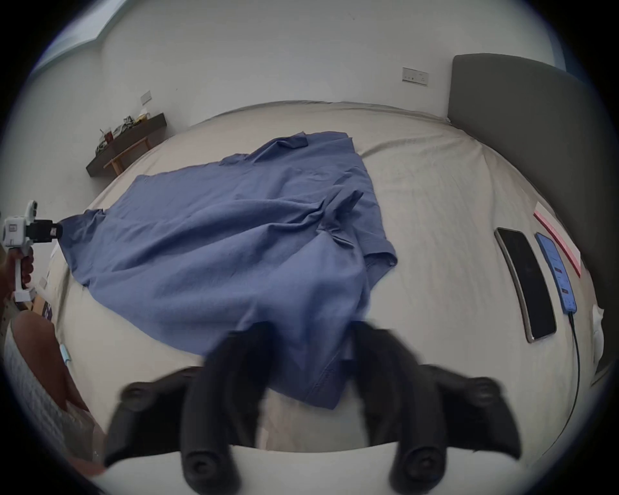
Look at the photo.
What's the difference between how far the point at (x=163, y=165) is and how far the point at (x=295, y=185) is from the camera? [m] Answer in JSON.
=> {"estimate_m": 0.120}
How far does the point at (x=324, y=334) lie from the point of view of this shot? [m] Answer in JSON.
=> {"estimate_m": 0.136}
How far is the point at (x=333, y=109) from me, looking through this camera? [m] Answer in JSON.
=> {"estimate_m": 0.671}
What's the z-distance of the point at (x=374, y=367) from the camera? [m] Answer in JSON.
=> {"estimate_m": 0.088}
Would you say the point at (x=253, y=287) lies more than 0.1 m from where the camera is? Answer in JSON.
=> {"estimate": true}
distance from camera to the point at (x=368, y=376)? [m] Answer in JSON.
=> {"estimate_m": 0.091}
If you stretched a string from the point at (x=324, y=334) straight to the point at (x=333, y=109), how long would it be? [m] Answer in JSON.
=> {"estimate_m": 0.881}
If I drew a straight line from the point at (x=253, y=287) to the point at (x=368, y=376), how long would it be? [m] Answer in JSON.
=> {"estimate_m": 0.130}
